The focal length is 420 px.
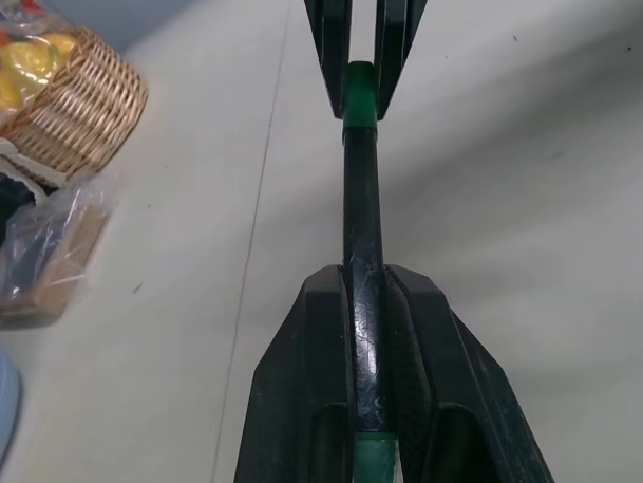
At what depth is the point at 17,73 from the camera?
490 mm

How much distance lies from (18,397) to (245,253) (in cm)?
26.2

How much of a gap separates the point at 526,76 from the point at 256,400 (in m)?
0.240

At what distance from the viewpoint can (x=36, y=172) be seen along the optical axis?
1.682 ft

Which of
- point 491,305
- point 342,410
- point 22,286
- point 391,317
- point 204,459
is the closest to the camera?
point 342,410

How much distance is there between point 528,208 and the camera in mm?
193

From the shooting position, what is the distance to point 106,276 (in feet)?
1.274

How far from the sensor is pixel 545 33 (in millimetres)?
241

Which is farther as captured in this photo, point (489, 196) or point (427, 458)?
point (489, 196)

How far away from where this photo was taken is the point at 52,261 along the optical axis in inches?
15.89

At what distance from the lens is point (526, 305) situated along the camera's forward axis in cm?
17.2

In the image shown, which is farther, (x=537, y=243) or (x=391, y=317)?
(x=537, y=243)

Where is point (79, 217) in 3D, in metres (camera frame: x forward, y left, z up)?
(0.427, 0.248, 0.025)

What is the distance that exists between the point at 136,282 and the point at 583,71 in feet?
1.133

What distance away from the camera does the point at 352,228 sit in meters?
0.100

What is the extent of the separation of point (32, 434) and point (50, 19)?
0.489 metres

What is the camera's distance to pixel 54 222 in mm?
446

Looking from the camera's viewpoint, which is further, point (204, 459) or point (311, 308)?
point (204, 459)

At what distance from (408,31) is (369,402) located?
0.100 m

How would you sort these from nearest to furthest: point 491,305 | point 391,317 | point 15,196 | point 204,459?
point 391,317, point 491,305, point 204,459, point 15,196

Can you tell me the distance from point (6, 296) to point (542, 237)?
48.2 centimetres

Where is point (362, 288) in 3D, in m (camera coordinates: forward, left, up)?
(0.089, -0.009, -0.010)

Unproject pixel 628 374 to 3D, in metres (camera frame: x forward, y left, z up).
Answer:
(0.142, -0.107, -0.046)
